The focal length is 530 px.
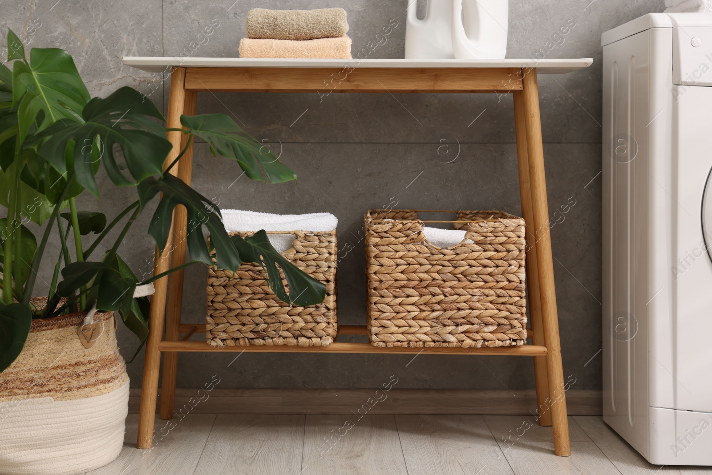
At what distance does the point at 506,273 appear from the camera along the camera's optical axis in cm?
115

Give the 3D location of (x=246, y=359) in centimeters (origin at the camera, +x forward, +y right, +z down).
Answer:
(146, -30, 33)

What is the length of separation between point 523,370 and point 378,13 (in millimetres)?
1037

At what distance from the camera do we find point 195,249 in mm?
928

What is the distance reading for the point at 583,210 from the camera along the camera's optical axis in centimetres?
144

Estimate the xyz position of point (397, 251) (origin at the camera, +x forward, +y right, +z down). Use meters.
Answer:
(1.15, 0.09, 0.03)

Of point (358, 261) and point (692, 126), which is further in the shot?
point (358, 261)

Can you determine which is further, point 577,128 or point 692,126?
point 577,128

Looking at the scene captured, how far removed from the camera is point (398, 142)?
1433 millimetres

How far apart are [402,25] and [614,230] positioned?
755mm

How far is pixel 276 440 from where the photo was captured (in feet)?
4.19

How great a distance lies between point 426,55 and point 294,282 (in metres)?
0.66

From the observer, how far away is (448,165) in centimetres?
144

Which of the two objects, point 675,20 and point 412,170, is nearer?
point 675,20

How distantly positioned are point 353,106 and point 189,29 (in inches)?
18.8

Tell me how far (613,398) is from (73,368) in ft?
4.07

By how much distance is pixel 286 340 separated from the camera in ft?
3.80

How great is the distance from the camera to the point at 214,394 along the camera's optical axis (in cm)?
144

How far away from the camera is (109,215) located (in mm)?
1429

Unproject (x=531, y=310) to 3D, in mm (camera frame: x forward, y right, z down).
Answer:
(1320, 434, 179)

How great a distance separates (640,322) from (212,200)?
1087 millimetres
